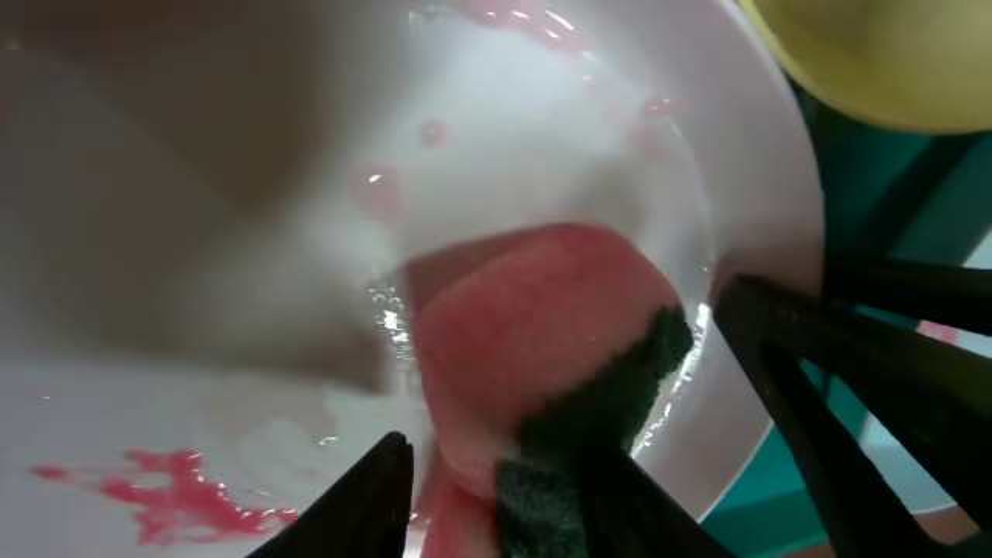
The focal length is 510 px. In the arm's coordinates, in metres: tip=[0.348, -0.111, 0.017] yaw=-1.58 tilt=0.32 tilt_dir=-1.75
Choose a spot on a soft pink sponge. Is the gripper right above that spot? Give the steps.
Soft pink sponge: pixel (527, 341)
Spot straight below the gripper: (493, 458)
Offset right in the picture ≈ 0.007 m
Offset up in the picture ≈ 0.023 m
Picture right, in the arm's axes = (cos(yaw), sin(yaw)) = (cos(-1.58), sin(-1.58)) = (-0.009, -1.000)
Picture up, in the arm's axes = (-sin(yaw), cos(yaw)) = (1.000, -0.009)
Move = offset right * picture right + offset up * picture up = 0.007 * (-0.009, -1.000) + 0.023 * (1.000, -0.009) = (0.023, -0.007) m
Goal = tip + move = (0.348, -0.111) + (0.023, -0.007) = (0.371, -0.118) m
Distance to move = sqrt(0.023^2 + (-0.007)^2) = 0.024 m
Lined up (within 0.02 m)? 0.024 >= 0.02, so no
